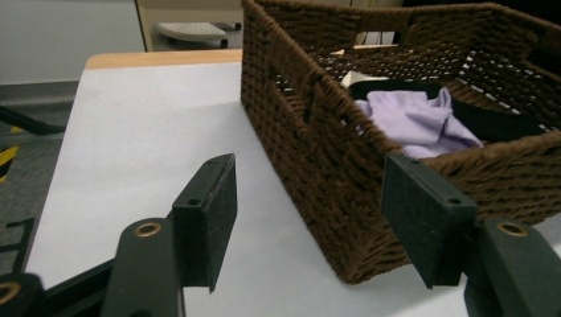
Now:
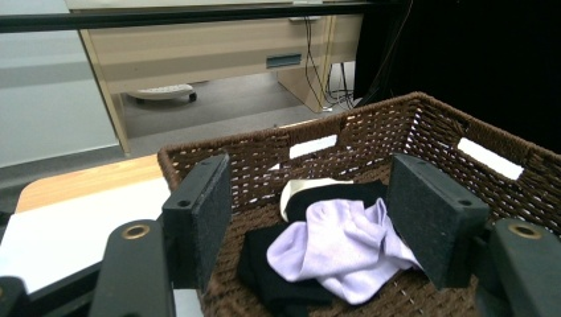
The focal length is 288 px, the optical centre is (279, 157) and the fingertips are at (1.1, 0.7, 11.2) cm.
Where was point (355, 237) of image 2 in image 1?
[417, 117]
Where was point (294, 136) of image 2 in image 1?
[365, 19]
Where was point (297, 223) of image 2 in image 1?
[359, 101]
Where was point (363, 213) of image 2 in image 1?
[425, 101]
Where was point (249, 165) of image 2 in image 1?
[316, 43]
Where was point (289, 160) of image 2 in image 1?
[353, 49]
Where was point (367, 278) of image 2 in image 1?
[426, 152]
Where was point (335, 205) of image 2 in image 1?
[395, 95]
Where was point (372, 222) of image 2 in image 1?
[435, 106]
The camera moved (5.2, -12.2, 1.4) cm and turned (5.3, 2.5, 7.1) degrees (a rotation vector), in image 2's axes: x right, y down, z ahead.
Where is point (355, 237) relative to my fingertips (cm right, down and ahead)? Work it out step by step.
Same point in image 1: (417, 117)
Lens distortion: small
Without the rotation = (417, 117) rotated by (-5.3, -2.5, -7.1) degrees = (396, 129)
Shift in y = 129 − 237 = -108 px
Pixels from centre = 129 − 157 = -28 px
Depth = (focal length × move down − pixels from centre × move ahead) / shift = (288 × (-12.2) − (-28) × 1.4) / (-108) = (-3513.6 − (-39.2)) / (-108) = -3474.4 / (-108) = 32.2 cm
Right of the camera = (x − centre x) × depth / focal length = (355 − 279) × 32.2 / 288 = 8.5 cm
Down from the camera = (y − centre y) × depth / focal length = (237 − 157) × 32.2 / 288 = 8.9 cm
From the fingertips = (right, down, depth) − fingertips = (8.5, 8.9, 32.2) − (1.1, 0.7, 11.2) = (7.4, 8.2, 21.0) cm
Is that point where the fingertips would close? no
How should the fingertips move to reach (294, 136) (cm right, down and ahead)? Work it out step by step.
Same point in image 1: (365, 19)
Lens distortion: small
Without the rotation = (365, 19) rotated by (-5.3, -2.5, -7.1) degrees = (333, 43)
Shift in y = 43 − 136 = -93 px
Pixels from centre = 43 − 157 = -114 px
Depth = (focal length × move down − pixels from centre × move ahead) / shift = (288 × (-12.2) − (-114) × 1.4) / (-93) = (-3513.6 − (-159.6)) / (-93) = -3354 / (-93) = 36.1 cm
Right of the camera = (x − centre x) × depth / focal length = (294 − 279) × 36.1 / 288 = 1.9 cm
Down from the camera = (y − centre y) × depth / focal length = (136 − 157) × 36.1 / 288 = -2.6 cm
From the fingertips = (right, down, depth) − fingertips = (1.9, -2.6, 36.1) − (1.1, 0.7, 11.2) = (0.8, -3.3, 24.9) cm
Is that point where the fingertips would close? no
